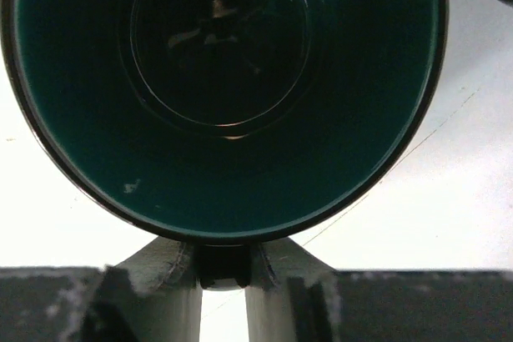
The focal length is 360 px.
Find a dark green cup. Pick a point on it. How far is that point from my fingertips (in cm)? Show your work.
Where the fingertips would meet: pixel (223, 206), depth: about 14.9 cm
Dark green cup: pixel (225, 82), depth: about 15.2 cm
Ahead = object depth - fingertip depth = 15.2 - 14.9 = 0.3 cm
Right of the fingertips: about 0.1 cm
Down from the fingertips: about -5.2 cm
Straight-line distance = sqrt(ahead^2 + right^2 + down^2) = sqrt(0.3^2 + 0.1^2 + (-5.2)^2) = 5.2 cm
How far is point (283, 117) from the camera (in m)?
0.145
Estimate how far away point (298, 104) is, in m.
0.144
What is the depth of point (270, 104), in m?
0.153
